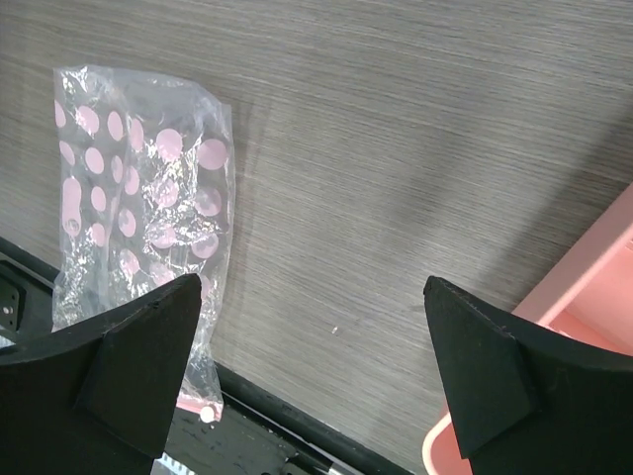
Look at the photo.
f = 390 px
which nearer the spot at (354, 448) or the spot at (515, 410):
the spot at (515, 410)
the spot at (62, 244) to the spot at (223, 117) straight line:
0.278m
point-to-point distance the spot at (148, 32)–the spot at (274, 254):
0.249m
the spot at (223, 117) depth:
0.336m
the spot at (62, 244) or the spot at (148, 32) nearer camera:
the spot at (148, 32)
